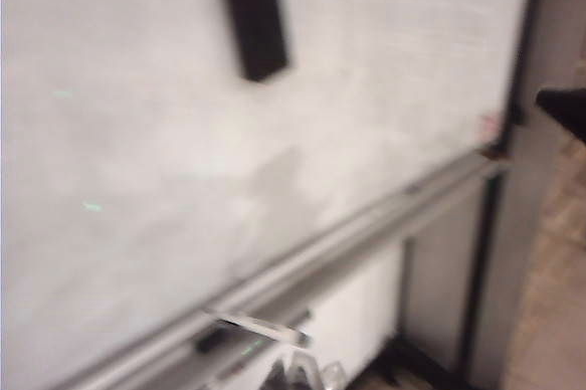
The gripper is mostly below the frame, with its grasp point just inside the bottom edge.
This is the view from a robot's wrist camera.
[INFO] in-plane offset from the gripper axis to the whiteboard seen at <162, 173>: 15.1 cm to the left, 10.8 cm down
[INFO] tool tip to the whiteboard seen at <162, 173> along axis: 31.8 cm
